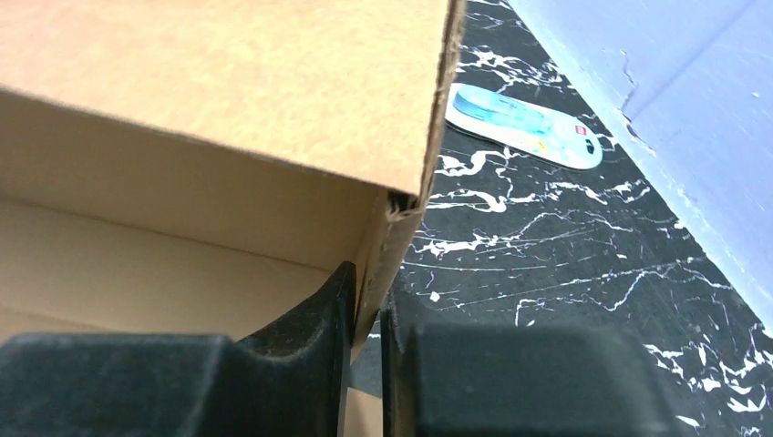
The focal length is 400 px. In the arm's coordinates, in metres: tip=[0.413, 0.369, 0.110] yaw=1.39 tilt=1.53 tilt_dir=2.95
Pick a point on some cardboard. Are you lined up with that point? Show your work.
Cardboard: at (221, 127)
Where the gripper would land if lowered straight down: (366, 269)
Offset right in the image ≈ -0.039 m
Offset up in the image ≈ -0.025 m (measured parallel to the ground, though from here the point appears above the landing spot)
Image right, in the arm's axes = (cos(yaw), sin(yaw)) = (cos(1.39), sin(1.39)) = (0.180, 0.984)
Image up, in the arm's axes = (-sin(yaw), cos(yaw)) = (-0.984, 0.180)
Move = offset right × image right + offset up × image up = -0.039 × (0.180, 0.984) + (-0.025) × (-0.984, 0.180) = (0.018, -0.043) m
New position = tip + move = (0.413, 0.369) + (0.018, -0.043) = (0.431, 0.326) m
Length of the move = √(0.018² + (-0.043)²) = 0.047 m
Lined up (within 0.02 m)? 0.047 ≥ 0.02, so no
